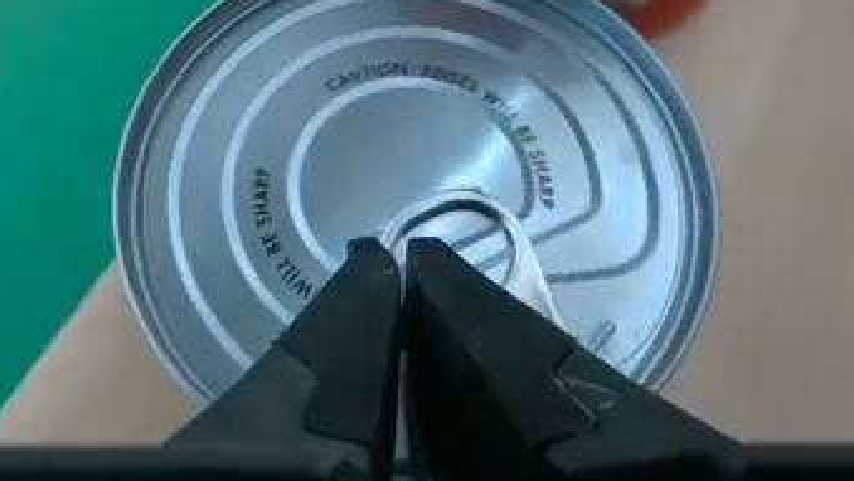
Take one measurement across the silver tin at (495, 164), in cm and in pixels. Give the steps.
Actual span ~ 8.6 cm
Opposite edges: (117, 177), (704, 157)
Span in the image = sqrt((704 - 117)**2 + (177 - 157)**2) = 587 px
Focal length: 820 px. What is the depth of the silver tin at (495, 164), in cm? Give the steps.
Distance from the camera = focal length * actual span / span in the image = 820 * 8.6 / 587 = 12.0 cm
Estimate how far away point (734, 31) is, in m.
0.155
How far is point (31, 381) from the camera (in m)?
0.129
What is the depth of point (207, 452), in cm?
3.6
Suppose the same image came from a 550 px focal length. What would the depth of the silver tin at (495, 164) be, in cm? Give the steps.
Distance from the camera = focal length * actual span / span in the image = 550 * 8.6 / 587 = 8.1 cm
